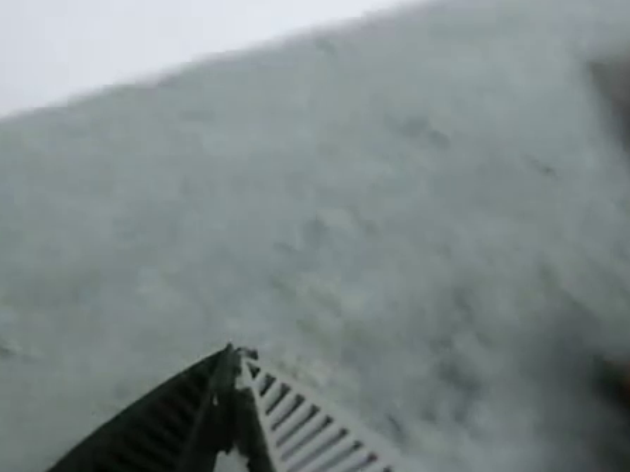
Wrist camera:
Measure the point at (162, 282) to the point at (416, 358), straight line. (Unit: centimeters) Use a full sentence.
The estimated distance from the point at (416, 358) to the point at (162, 282) is 11.7 centimeters.
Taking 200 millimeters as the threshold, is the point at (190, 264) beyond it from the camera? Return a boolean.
True
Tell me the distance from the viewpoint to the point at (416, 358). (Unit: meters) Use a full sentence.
The point at (416, 358) sits 0.226 meters from the camera.
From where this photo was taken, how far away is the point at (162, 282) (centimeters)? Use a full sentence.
Relative to the camera, the point at (162, 282) sits at a depth of 27.6 centimeters.
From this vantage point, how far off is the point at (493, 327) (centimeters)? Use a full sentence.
The depth of the point at (493, 327) is 23.1 centimeters.
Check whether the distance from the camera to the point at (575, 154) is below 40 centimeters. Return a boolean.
True
